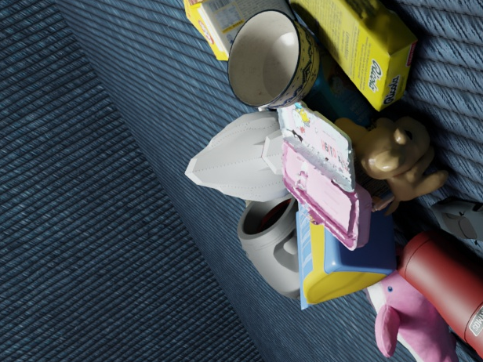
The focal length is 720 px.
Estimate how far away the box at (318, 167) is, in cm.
87.1
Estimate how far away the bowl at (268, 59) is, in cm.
84.5
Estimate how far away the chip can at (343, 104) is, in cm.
91.1
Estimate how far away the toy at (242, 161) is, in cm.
110.3
